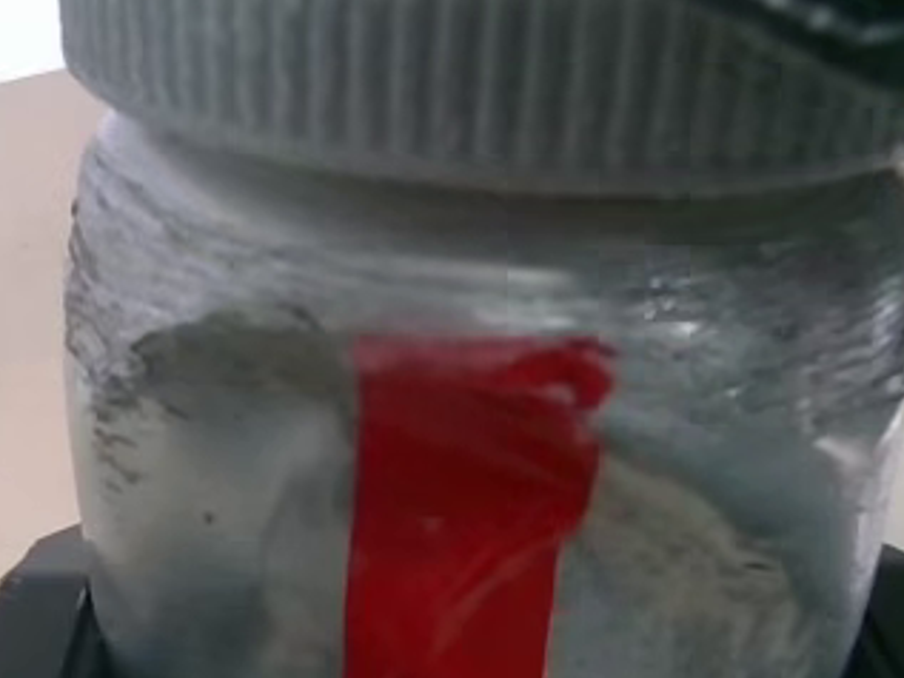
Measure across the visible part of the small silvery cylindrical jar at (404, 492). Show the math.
Real span ~ 4.6 cm
Edge pixels: (80, 502), (889, 479)
Span in pixels = sqrt((889 - 80)**2 + (502 - 479)**2) = 809 px
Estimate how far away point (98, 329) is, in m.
0.062
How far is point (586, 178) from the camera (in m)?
0.052
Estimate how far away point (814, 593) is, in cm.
6.2
